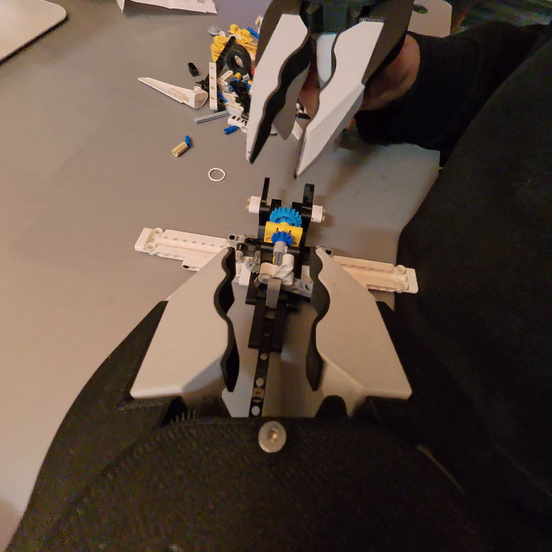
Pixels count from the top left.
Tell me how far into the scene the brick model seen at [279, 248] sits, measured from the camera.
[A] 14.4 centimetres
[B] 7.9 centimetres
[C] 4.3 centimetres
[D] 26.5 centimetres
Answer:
[A] 14.4 centimetres
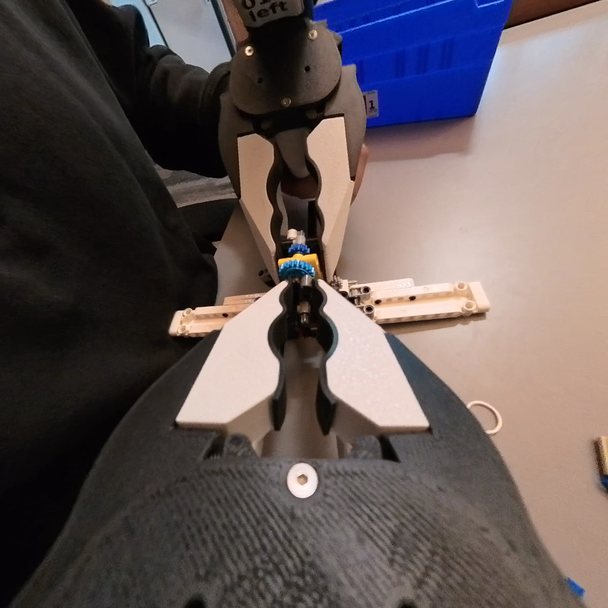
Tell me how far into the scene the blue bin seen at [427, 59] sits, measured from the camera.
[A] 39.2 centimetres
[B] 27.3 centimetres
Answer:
[B] 27.3 centimetres
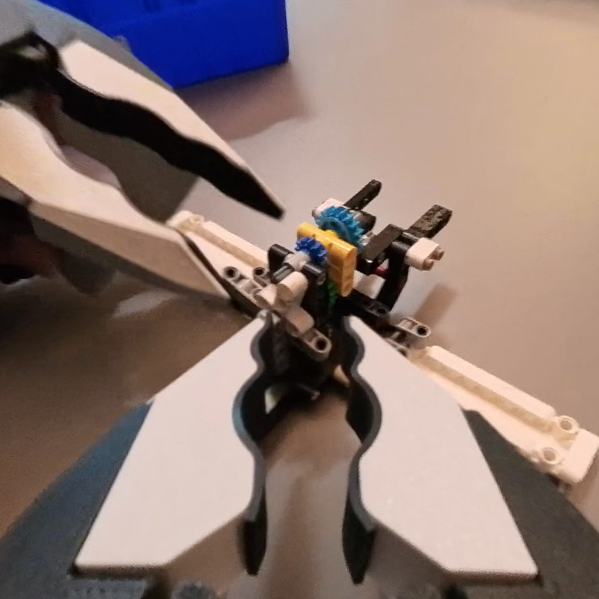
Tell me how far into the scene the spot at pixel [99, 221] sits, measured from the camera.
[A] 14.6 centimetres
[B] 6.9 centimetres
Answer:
[A] 14.6 centimetres
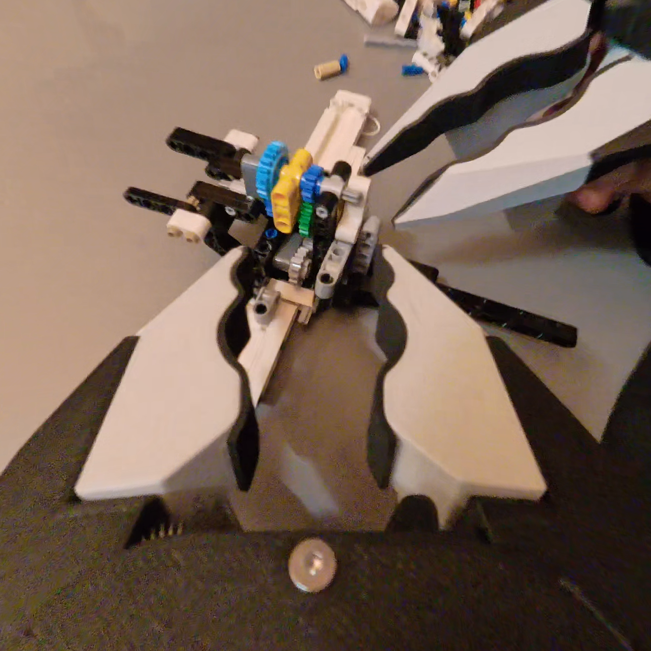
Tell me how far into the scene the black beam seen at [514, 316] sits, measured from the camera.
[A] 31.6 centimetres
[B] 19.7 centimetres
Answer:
[B] 19.7 centimetres
